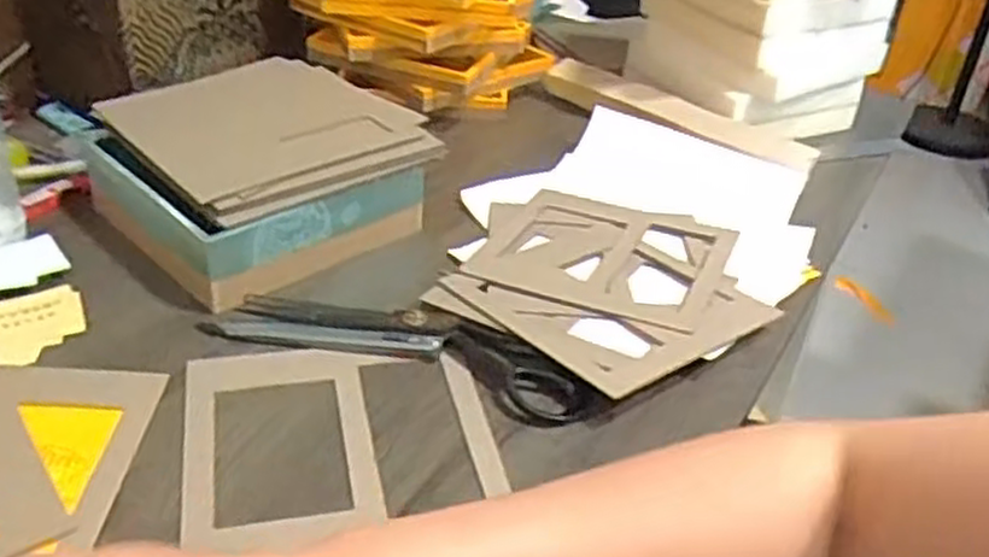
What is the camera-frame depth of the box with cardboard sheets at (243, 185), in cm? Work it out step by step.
Edge pixels: (108, 222), (439, 139)
Real span parallel to the image plane ≈ 26.1 cm
Span in pixels = √((439 − 108)² + (222 − 139)²) = 341 px
Focal length ≈ 900 px
Depth = focal length × real span ÷ span in pixels = 900 × 26.1 ÷ 341 = 68.9 cm
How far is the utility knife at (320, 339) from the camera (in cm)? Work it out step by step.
Edge pixels: (197, 325), (441, 349)
Real span parallel to the image plane ≈ 15.8 cm
Span in pixels = √((441 − 197)² + (349 − 325)²) = 245 px
Depth = focal length × real span ÷ span in pixels = 900 × 15.8 ÷ 245 = 58.0 cm
